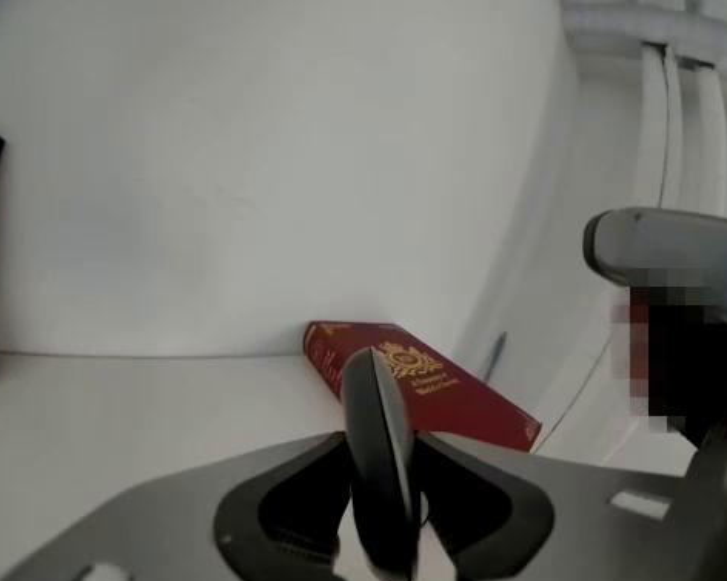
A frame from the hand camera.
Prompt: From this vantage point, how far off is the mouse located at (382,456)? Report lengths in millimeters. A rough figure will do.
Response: The depth is 68 mm.

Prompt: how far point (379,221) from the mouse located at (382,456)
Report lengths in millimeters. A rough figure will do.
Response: Approximately 296 mm.

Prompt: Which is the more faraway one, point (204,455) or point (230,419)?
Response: My answer is point (230,419).

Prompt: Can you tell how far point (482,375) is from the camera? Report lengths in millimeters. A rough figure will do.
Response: Looks like 827 mm.

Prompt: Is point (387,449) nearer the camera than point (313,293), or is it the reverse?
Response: That would be point (387,449).

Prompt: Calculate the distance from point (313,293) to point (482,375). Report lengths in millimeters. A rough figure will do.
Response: Somewhere around 829 mm.

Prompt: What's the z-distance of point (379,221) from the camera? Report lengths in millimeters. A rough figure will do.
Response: Roughly 321 mm from the viewpoint.

